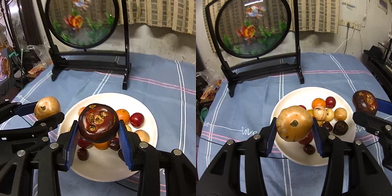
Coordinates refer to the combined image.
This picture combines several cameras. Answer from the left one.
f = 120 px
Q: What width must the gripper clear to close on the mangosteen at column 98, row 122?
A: Looks like 4.1 centimeters.
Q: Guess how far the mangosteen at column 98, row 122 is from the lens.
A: The camera is 11.0 centimeters from the mangosteen at column 98, row 122.
